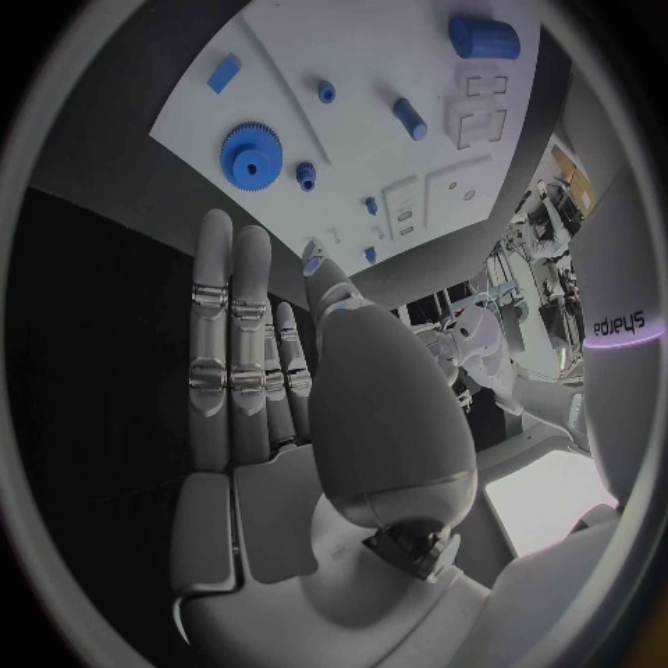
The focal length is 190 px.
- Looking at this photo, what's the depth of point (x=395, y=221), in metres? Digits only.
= 0.269
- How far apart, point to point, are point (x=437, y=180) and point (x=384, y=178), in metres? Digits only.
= 0.079
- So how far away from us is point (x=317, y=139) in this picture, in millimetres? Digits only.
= 147
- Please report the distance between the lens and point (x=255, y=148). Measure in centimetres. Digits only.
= 12.5
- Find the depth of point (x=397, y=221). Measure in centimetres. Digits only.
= 26.9
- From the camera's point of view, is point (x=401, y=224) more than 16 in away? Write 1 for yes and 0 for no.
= 0
